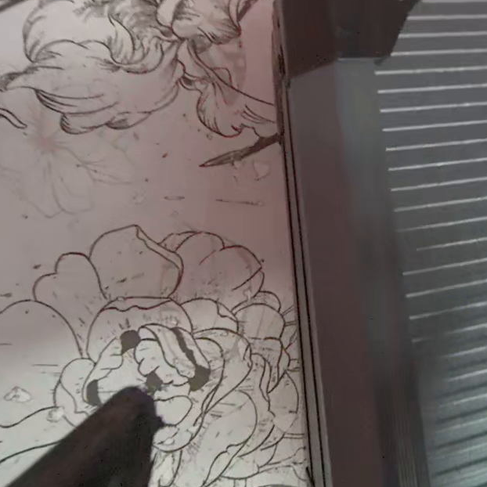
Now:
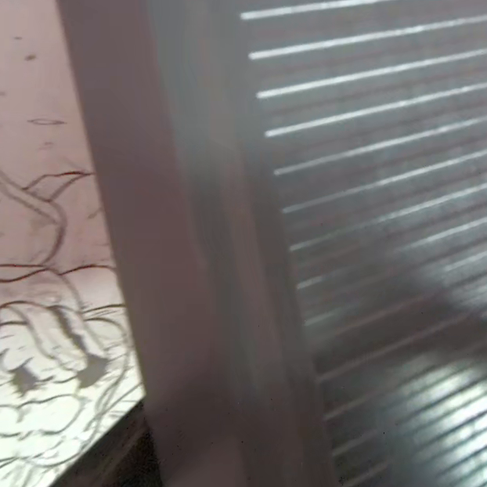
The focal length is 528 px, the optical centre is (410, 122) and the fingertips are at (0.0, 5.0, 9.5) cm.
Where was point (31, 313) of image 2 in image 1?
[160, 332]
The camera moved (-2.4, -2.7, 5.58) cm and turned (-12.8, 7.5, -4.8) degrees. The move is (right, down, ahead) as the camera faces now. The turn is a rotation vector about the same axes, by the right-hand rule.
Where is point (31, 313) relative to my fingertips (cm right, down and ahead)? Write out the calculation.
Match in image 1: (160, 332)
Lens distortion: small
Without the rotation = (160, 332) rotated by (12.8, -7.5, 4.8) degrees = (75, 191)
Shift in y = 191 − 313 = -122 px
Pixels from centre = 191 − 122 = 69 px
Depth = (focal length × move down − pixels from centre × move ahead) / shift = (528 × (-2.7) − 69 × 5.58) / (-122) = (-1425.6 − 385.02) / (-122) = -1810.62 / (-122) = 14.8 cm
Right of the camera ≈ -10.6 cm
Down from the camera ≈ 5.1 cm
From the fingertips = (right, down, depth) − fingertips = (-10.6, 5.1, 14.8) − (0.0, 5.0, 9.5) = (-10.6, 0.1, 5.3) cm
Would closing now pinch that exact spot? no
